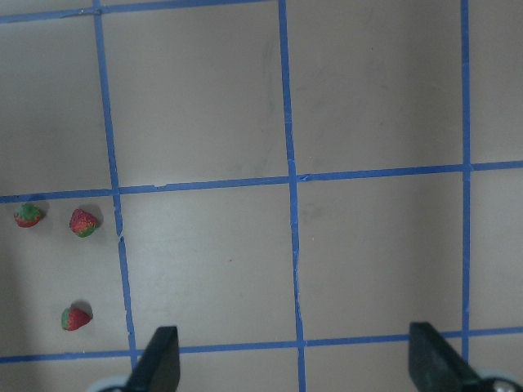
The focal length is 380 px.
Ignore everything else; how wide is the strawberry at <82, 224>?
around 3.2 cm
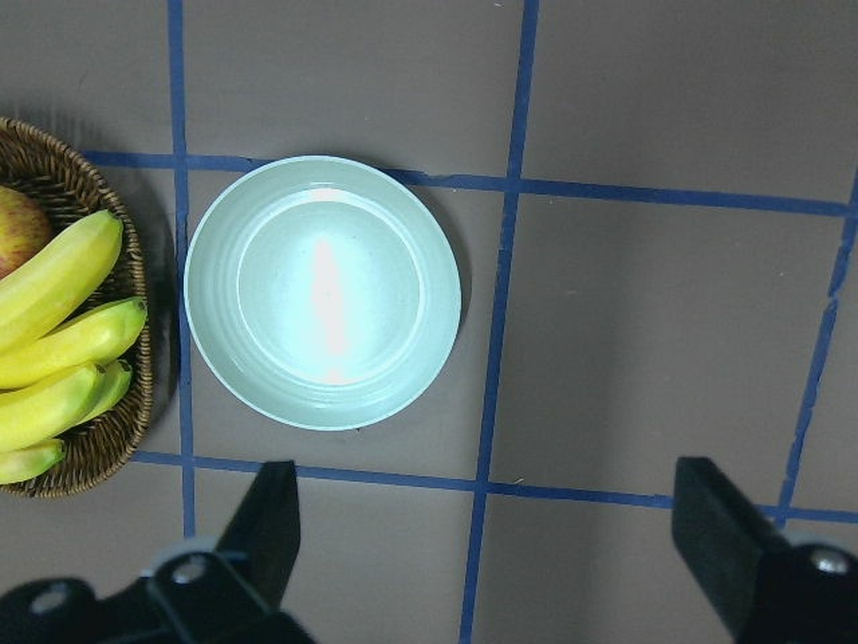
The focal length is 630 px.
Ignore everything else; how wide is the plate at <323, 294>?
around 19.4 cm
